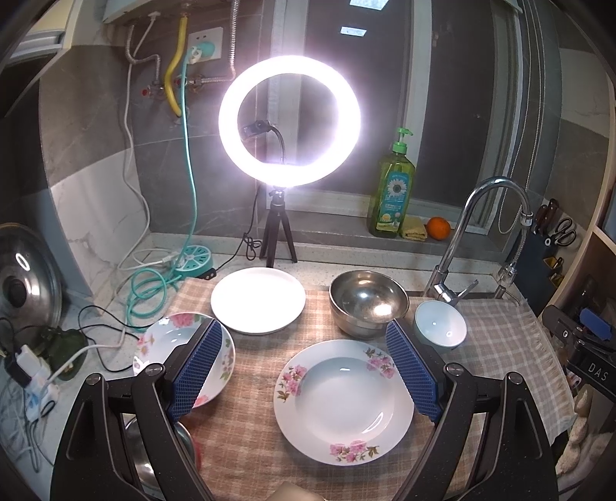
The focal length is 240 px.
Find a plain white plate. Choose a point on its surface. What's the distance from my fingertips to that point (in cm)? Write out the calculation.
Where the fingertips would meet: at (303, 316), depth: about 13.1 cm
Plain white plate: at (258, 300), depth: about 46.4 cm
Ahead = object depth - fingertip depth = 46.4 - 13.1 = 33.3 cm
Right of the fingertips: about -9.1 cm
Down from the fingertips: about 5.5 cm
Distance = sqrt(ahead^2 + right^2 + down^2) = sqrt(33.3^2 + (-9.1)^2 + 5.5^2) = 35.0 cm
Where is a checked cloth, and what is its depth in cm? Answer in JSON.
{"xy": [246, 443], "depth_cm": 23.7}
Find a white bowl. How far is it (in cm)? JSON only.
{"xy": [441, 323], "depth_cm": 36.8}
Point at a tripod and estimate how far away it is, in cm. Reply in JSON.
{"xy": [289, 120], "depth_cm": 55.2}
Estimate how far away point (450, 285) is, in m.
0.574
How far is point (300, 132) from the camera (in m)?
0.574
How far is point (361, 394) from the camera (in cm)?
30.3
